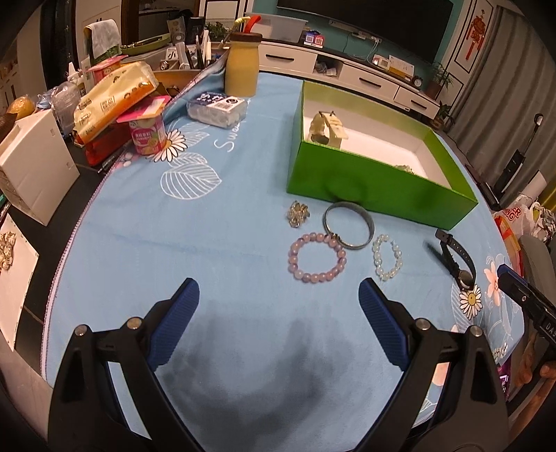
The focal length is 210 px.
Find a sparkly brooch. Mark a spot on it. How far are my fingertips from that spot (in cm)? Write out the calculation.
Where the fingertips would meet: at (277, 276), depth ≈ 13.1 cm
Sparkly brooch: at (298, 213), depth ≈ 21.4 cm
Forward = object depth − fingertip depth = 21.4 − 13.1 = 8.3 cm
Right of the fingertips ≈ 2.1 cm
Down from the fingertips ≈ -4.2 cm
Straight-line distance = √(forward² + right² + down²) = √(8.3² + 2.1² + (-4.2)²) = 9.5 cm
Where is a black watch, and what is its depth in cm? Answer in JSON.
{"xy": [455, 258], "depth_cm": 23.5}
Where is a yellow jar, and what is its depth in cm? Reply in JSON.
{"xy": [242, 66], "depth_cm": 32.8}
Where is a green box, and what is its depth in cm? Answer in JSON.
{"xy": [365, 181], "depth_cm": 21.3}
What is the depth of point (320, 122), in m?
0.276
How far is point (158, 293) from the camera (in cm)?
15.5
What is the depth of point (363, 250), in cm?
21.7
